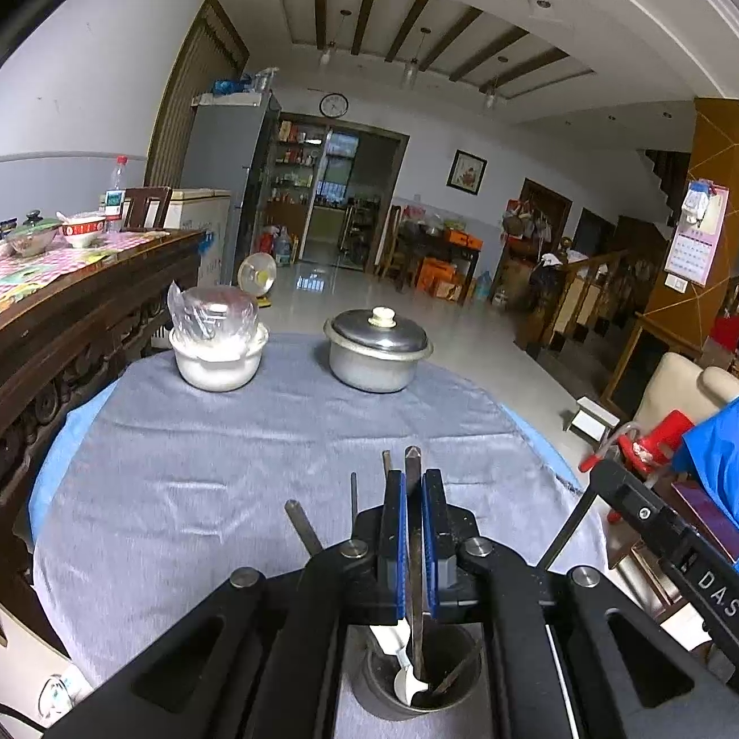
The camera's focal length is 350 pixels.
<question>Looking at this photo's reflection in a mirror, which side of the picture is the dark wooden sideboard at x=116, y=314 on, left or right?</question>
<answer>right</answer>
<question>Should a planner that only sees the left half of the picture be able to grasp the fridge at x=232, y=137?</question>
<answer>yes</answer>
